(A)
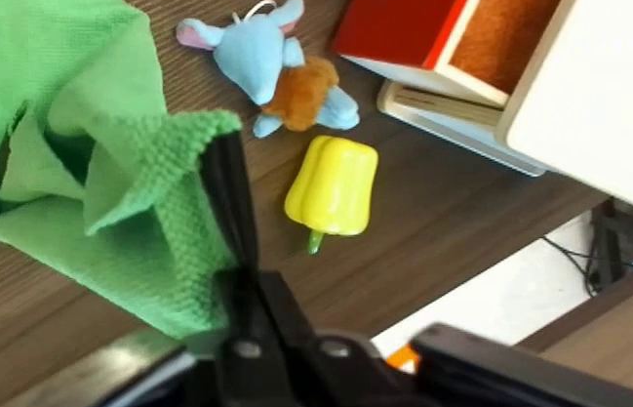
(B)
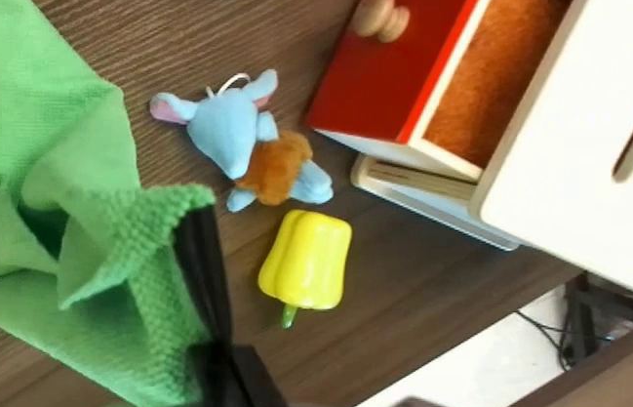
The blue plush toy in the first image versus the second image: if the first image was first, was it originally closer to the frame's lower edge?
no

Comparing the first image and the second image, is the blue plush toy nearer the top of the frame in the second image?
no

